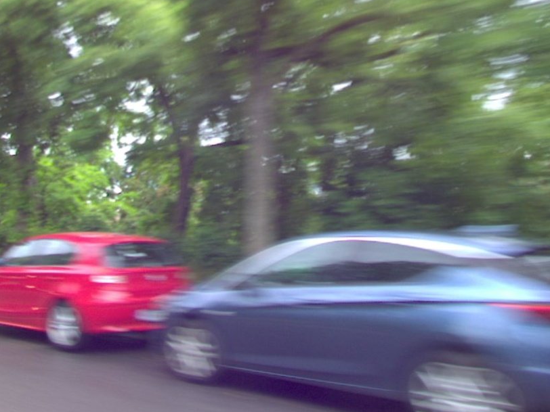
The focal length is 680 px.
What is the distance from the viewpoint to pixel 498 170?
33.3 ft

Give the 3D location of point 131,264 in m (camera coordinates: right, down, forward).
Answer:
(-1.85, 0.73, 8.49)

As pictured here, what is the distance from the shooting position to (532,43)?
6620 millimetres

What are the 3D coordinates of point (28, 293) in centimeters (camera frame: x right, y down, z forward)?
(-314, 109, 835)

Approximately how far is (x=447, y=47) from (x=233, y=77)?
3874mm

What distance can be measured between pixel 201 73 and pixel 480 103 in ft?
13.8

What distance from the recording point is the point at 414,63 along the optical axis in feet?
27.1

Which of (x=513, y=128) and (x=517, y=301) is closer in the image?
(x=517, y=301)

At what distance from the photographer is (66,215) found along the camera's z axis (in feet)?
85.9

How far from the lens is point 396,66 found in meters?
9.95

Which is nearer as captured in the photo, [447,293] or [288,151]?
[447,293]

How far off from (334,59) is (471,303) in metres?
4.96

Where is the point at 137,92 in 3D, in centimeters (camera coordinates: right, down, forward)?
(-233, -186, 1122)

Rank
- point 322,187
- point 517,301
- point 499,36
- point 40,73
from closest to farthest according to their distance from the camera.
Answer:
point 517,301 < point 499,36 < point 40,73 < point 322,187

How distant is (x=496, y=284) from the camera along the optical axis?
4734mm

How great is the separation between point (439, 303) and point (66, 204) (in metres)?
22.7

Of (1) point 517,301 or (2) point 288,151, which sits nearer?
(1) point 517,301

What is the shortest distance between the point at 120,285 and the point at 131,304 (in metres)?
0.25

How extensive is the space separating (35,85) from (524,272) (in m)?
10.8

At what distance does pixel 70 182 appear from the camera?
29427mm

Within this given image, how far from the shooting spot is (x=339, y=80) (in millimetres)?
10774

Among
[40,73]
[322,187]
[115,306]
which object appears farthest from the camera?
[322,187]

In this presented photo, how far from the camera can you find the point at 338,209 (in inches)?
525
